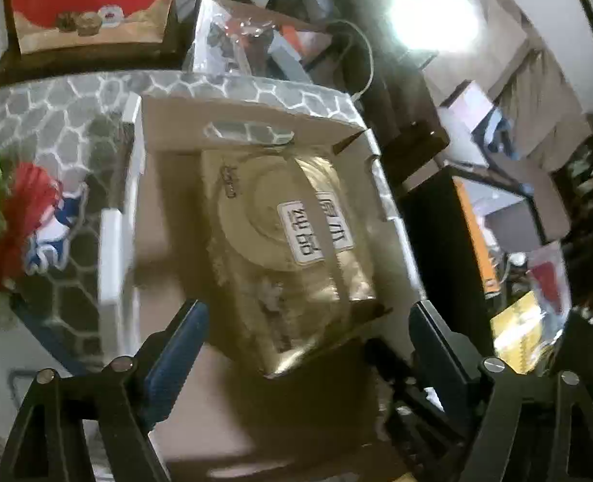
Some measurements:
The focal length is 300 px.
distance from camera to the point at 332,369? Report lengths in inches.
Approximately 8.2 in.
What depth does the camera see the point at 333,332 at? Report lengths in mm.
Approximately 166 mm.
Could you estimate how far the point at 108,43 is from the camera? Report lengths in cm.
Approximately 40.1 cm.
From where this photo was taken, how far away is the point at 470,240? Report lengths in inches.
Approximately 10.4 in.
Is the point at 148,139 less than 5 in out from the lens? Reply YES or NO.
NO.
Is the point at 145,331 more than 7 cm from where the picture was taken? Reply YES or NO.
YES.
